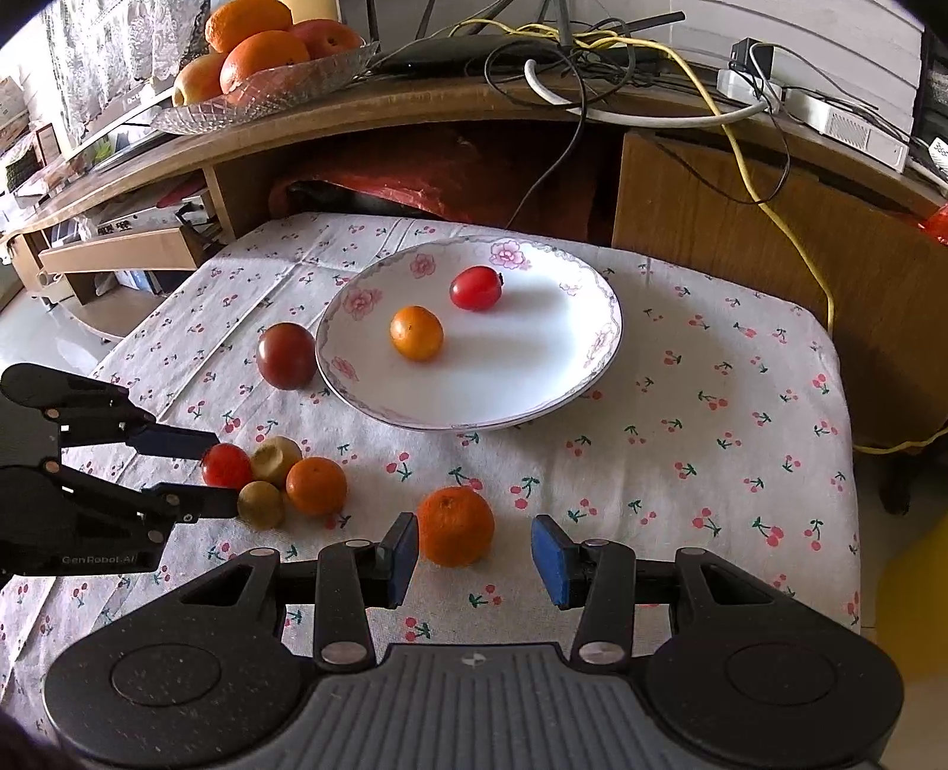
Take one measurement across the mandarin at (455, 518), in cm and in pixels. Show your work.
Physical size ~ 3.5 cm
Edges: (453, 486), (460, 566)
Size in pixels = sqrt((460 - 453)**2 + (566 - 486)**2) = 80 px
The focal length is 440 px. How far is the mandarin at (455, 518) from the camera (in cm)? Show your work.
Distance from the camera = focal length * physical size / size in pixels = 440 * 3.5 / 80 = 19.2 cm
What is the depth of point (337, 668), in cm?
5.1
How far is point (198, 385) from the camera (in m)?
0.28
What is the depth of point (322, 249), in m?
0.39
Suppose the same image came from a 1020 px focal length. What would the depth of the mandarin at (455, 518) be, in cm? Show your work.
Distance from the camera = focal length * physical size / size in pixels = 1020 * 3.5 / 80 = 44.6 cm
